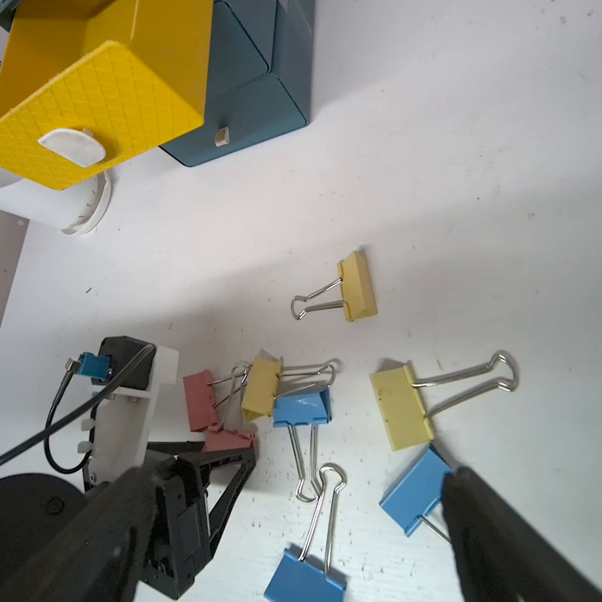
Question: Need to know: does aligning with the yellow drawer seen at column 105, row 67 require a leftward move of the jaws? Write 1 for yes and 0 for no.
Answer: 1

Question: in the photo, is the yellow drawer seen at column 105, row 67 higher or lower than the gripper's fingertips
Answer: In the photo, the yellow drawer seen at column 105, row 67 appears higher than the gripper's fingertips.

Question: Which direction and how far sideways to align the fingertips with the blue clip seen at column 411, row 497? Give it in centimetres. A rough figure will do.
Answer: Maybe 8 centimetres to the right.

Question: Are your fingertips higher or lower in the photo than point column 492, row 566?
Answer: In the photo, the fingertips appear higher than point column 492, row 566.

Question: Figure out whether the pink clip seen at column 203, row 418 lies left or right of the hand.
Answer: I'm going with left.

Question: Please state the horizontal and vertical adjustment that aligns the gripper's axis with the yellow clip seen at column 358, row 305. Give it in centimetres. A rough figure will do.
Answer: Shift 5 centimetres to the right and 6 centimetres down.

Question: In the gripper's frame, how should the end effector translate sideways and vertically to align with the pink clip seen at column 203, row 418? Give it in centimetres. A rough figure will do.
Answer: The sideways and vertical offset from the gripper's axis to the pink clip seen at column 203, row 418 is 9 centimetres to the left and 17 centimetres down.

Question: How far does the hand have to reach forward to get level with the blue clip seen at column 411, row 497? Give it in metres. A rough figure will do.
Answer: 0.09 metres in the pointing direction.

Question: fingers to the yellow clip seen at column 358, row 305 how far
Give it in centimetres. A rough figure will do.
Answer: Something like 21 centimetres.

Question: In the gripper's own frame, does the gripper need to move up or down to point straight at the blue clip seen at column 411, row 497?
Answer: To aim directly at the blue clip seen at column 411, row 497, the end effector must shift, in its own frame, down.

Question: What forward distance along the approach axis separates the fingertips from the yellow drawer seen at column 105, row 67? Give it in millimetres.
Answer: 167 millimetres from the fingertips.

